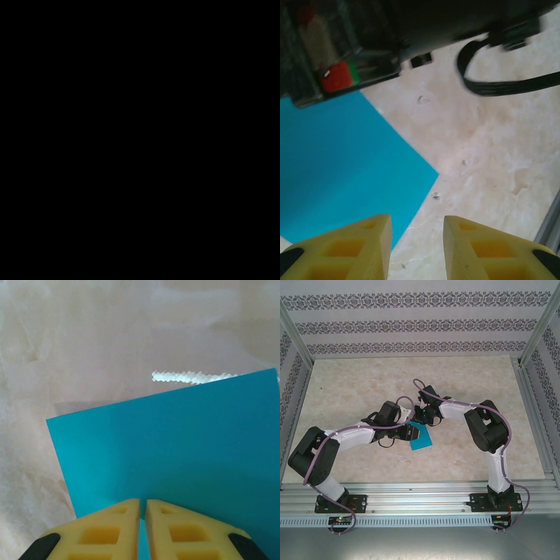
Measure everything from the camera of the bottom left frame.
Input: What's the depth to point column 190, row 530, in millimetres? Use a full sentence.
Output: From where the picture was taken, point column 190, row 530 is about 70 millimeters away.
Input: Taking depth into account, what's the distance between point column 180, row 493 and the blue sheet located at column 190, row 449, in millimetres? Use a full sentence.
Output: The direct distance between point column 180, row 493 and the blue sheet located at column 190, row 449 works out to 18 millimeters.
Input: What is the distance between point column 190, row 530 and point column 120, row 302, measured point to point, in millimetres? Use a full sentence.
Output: The straight-line distance between point column 190, row 530 and point column 120, row 302 is 78 millimeters.
